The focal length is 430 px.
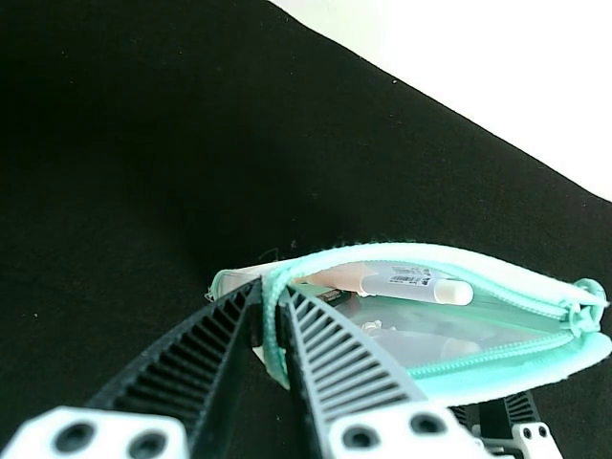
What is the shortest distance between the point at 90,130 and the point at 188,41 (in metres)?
0.074

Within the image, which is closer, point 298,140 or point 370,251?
point 370,251

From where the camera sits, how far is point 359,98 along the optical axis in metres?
0.269

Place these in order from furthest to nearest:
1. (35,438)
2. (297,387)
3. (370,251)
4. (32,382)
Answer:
(32,382), (370,251), (297,387), (35,438)

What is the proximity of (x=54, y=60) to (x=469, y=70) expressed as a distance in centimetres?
24.9

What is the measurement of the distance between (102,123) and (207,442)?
0.661ft

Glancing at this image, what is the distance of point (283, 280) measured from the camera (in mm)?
134

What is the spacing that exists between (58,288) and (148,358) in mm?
166

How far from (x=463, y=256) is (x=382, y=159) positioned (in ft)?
0.480

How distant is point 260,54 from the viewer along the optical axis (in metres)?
0.257

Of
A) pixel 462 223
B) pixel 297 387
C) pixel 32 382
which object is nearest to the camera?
pixel 297 387

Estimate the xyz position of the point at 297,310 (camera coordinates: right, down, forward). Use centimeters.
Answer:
(0.0, 2.3, 11.7)

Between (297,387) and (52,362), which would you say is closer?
(297,387)

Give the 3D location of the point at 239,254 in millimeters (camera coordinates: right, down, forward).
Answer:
(-33, 18, 252)

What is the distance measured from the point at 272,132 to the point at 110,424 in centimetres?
20.5

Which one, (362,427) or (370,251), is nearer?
(362,427)

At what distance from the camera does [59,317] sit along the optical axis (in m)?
0.231

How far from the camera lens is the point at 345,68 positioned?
0.878 ft

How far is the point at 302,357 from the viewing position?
0.322 ft

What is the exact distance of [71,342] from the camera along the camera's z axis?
0.232m

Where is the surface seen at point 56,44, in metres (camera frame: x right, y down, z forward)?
(-0.128, -0.096, 0.233)

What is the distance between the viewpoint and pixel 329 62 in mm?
265

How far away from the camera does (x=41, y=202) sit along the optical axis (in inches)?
9.07
